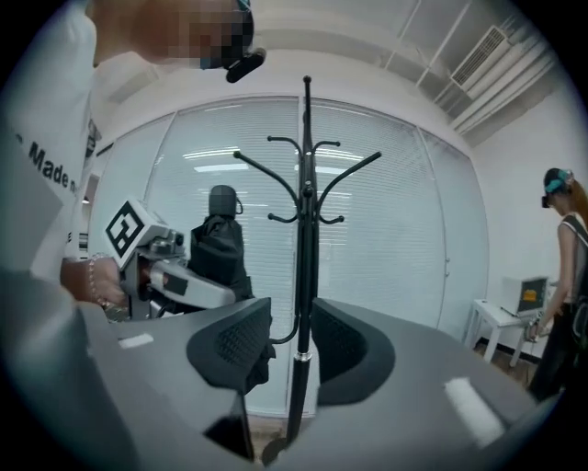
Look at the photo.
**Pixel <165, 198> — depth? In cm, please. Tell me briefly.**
Roughly 76.4 cm from the viewpoint.

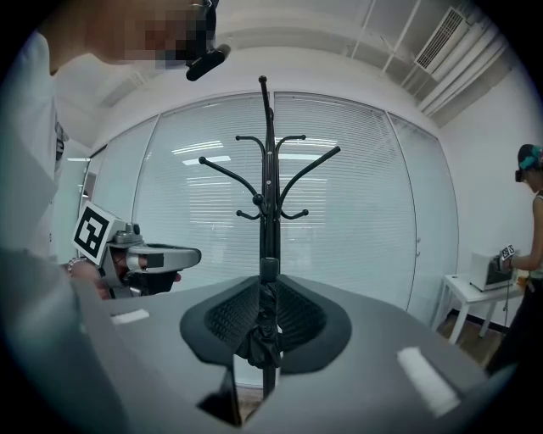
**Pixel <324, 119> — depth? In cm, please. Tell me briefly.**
Roughly 86.0 cm from the viewpoint.

